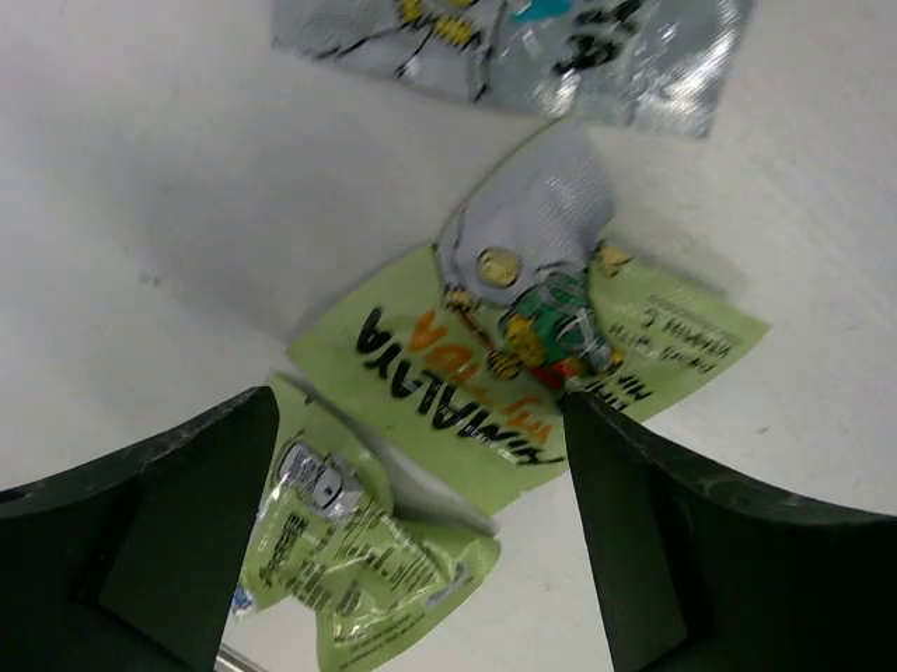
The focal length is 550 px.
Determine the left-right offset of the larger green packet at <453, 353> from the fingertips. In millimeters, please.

Right by 9 mm.

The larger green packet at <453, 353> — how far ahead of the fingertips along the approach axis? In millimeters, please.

8 mm.

